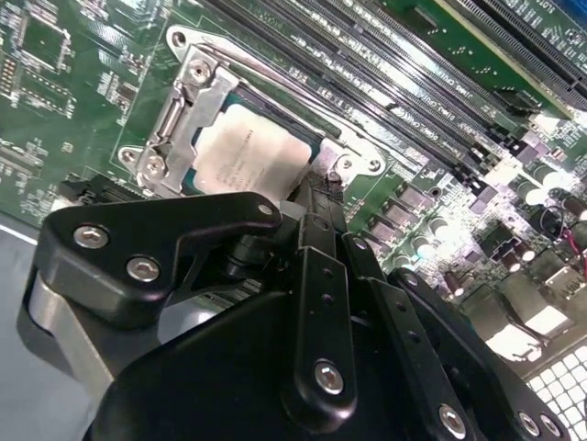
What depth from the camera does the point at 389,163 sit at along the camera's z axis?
15.9 centimetres

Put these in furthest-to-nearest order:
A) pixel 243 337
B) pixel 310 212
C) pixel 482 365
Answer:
1. pixel 310 212
2. pixel 482 365
3. pixel 243 337

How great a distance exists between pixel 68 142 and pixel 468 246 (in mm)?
194

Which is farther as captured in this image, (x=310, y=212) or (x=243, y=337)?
(x=310, y=212)

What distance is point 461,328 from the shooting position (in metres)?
0.104

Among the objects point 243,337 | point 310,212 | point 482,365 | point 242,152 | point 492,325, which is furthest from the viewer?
point 492,325

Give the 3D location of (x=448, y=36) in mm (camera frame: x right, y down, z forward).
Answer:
(50, -58, 116)

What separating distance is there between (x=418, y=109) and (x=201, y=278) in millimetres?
108

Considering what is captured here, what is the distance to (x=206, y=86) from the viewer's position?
140 mm

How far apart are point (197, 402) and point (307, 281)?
0.037 metres

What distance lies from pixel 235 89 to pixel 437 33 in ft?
0.244

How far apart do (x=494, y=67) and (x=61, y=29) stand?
0.157 metres

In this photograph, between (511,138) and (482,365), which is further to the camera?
(511,138)

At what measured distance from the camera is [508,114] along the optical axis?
5.62 inches

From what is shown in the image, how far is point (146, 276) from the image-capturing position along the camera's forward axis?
0.068 metres

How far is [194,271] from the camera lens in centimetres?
9.7

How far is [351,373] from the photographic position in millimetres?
66

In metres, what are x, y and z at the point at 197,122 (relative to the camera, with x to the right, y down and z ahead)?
(-0.038, -0.039, 0.146)

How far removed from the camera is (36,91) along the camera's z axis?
5.87 inches

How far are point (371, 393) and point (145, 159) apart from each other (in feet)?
0.434

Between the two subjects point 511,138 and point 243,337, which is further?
point 511,138

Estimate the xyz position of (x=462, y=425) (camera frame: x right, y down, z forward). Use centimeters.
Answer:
(3.1, 3.7, 6.5)

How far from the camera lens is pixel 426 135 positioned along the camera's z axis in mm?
152
